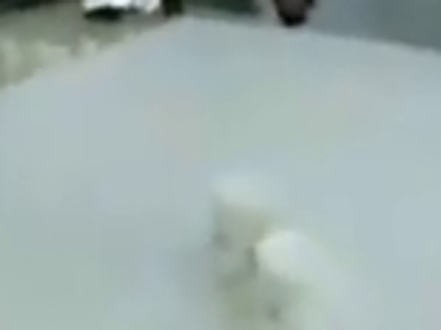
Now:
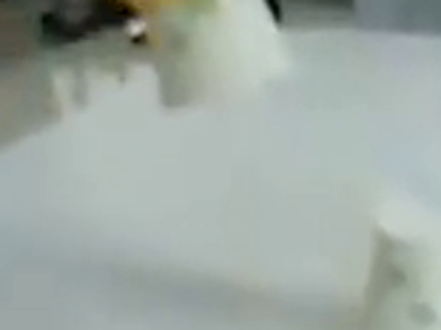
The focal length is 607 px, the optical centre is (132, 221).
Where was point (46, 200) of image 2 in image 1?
out of view
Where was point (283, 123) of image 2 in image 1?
[209, 121]
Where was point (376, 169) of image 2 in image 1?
[297, 180]
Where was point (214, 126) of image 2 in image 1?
[138, 118]
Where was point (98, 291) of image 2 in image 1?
out of view
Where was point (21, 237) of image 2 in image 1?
out of view
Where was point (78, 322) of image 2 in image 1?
out of view
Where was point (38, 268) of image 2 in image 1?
out of view
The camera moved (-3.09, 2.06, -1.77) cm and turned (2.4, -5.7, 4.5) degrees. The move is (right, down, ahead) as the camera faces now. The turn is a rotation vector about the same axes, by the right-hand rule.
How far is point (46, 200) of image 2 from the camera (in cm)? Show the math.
Match in image 1: out of view, so can't triangulate
Depth by eye ~ 63.4 cm
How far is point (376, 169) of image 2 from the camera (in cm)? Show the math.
Match in image 1: (297, 180)
Lens distortion: too large to triangulate
Depth by eye ~ 55.0 cm
